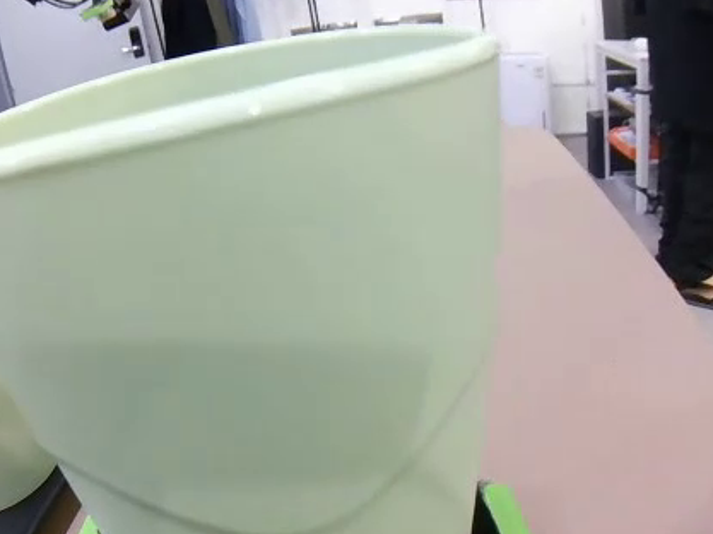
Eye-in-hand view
In terms of depth, which comes first from the camera: the spot at pixel (x=134, y=26) or the spot at pixel (x=506, y=173)? Tell me briefly. -> The spot at pixel (x=506, y=173), by the look of it.
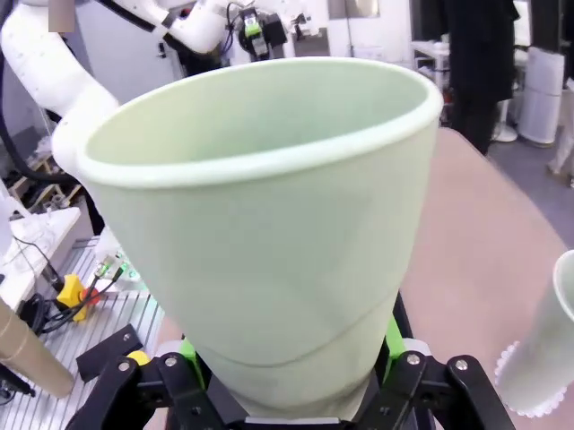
In terms of depth, which comes first from the camera: the spot at pixel (x=46, y=375) or the spot at pixel (x=508, y=167)? Tell me briefly. -> The spot at pixel (x=46, y=375), by the look of it.
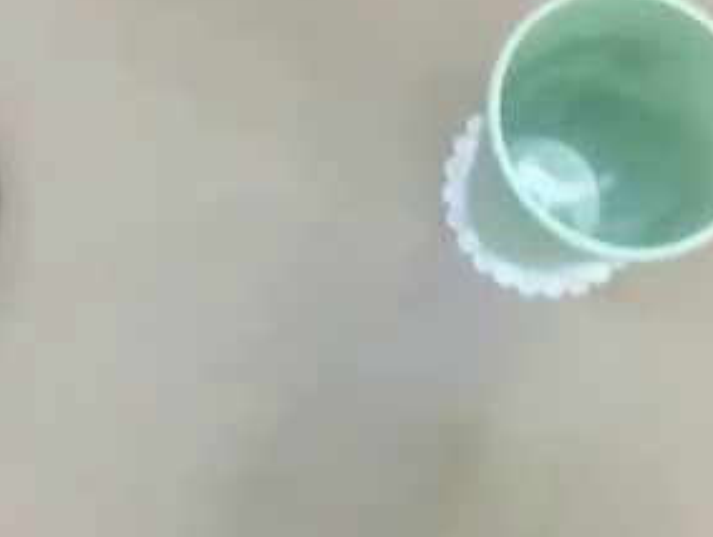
In terms of depth, which comes first from the camera: the spot at pixel (x=137, y=525) or the spot at pixel (x=633, y=228)? Tell me briefly. -> The spot at pixel (x=633, y=228), by the look of it.
